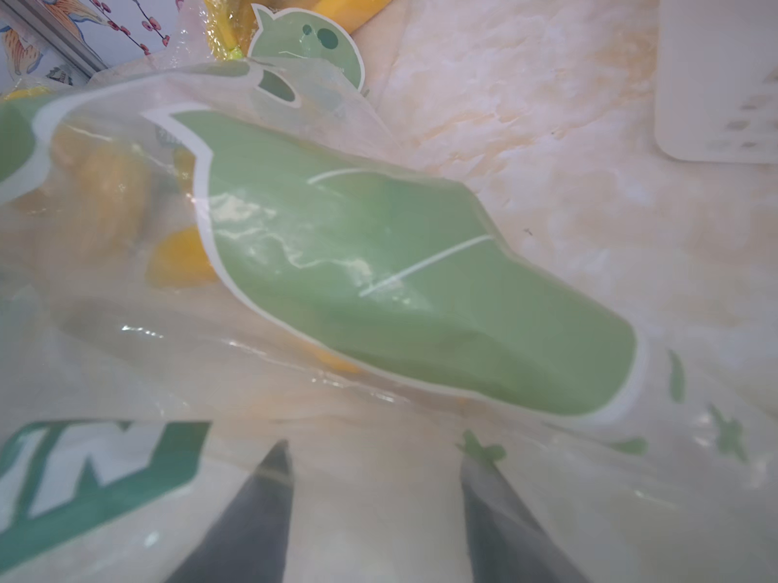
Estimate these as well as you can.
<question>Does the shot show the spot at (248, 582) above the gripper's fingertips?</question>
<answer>no</answer>
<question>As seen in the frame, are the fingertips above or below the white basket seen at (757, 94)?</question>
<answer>below</answer>
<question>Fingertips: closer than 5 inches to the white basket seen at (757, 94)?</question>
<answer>no</answer>
